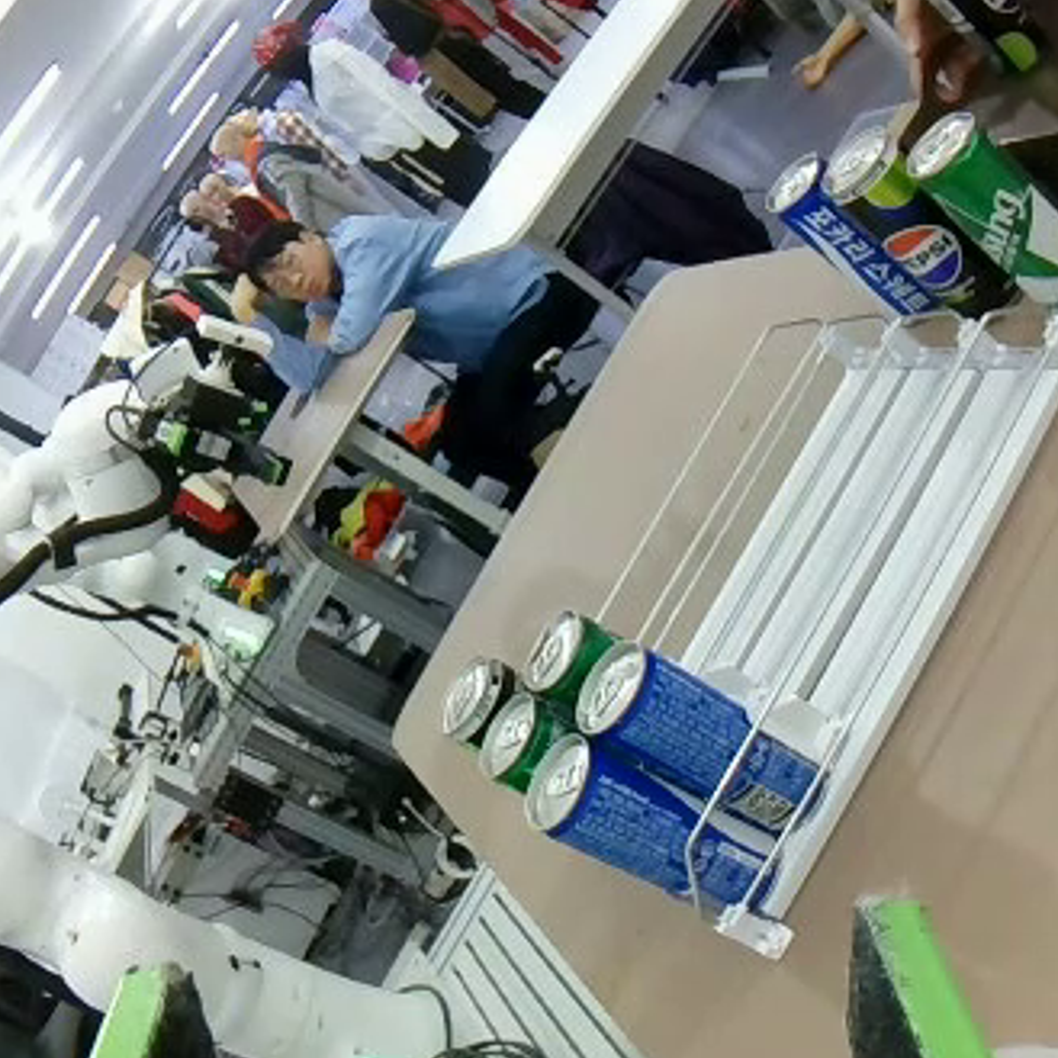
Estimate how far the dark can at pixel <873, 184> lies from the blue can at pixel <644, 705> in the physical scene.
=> 34.3 cm
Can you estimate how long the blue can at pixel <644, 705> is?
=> 13.2 cm
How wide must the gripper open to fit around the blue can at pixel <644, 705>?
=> 4.9 cm
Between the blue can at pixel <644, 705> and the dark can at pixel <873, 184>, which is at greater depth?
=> the dark can
